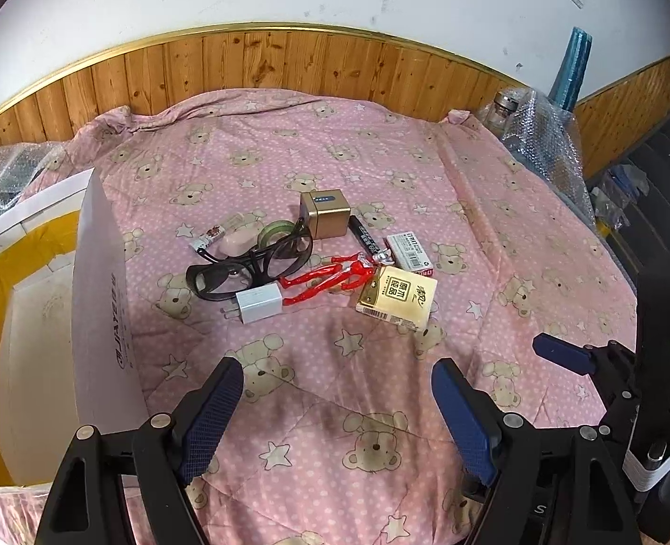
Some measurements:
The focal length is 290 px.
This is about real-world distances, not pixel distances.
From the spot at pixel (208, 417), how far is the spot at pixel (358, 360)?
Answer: I get 206 mm.
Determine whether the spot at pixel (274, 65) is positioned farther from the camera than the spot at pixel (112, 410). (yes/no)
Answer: Yes.
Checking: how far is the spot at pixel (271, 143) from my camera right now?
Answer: The camera is 508 mm from the spot at pixel (271, 143).
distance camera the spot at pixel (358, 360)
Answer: The depth is 270 mm.
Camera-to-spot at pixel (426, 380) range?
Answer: Looks like 259 mm.
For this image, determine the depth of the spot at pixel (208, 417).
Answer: Somewhere near 78 mm.
